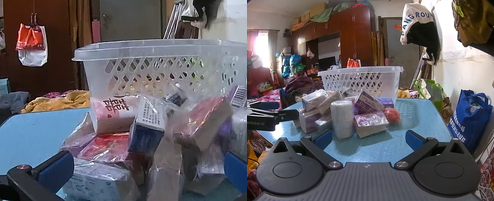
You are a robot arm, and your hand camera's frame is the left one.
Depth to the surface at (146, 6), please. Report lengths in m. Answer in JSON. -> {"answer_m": 2.620}
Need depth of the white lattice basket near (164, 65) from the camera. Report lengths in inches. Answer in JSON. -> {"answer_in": 12.0}
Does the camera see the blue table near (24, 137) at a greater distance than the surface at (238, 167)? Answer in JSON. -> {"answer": true}
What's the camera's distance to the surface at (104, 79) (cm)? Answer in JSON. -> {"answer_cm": 31.8}
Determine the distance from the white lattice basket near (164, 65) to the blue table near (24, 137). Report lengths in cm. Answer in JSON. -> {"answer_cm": 25.1}
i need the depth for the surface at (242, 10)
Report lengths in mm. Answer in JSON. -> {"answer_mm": 1036}
